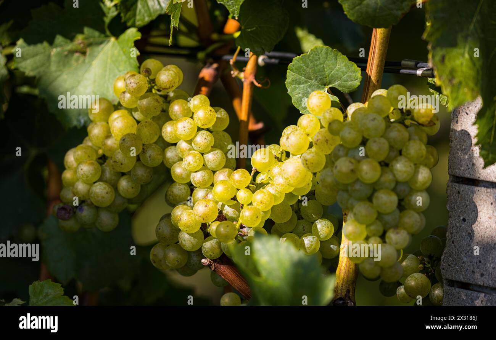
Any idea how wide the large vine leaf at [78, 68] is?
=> 7.3 centimeters
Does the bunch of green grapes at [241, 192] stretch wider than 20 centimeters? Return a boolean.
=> false
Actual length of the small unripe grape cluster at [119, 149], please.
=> 11.6 centimeters
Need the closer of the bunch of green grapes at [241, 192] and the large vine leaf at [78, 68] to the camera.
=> the bunch of green grapes
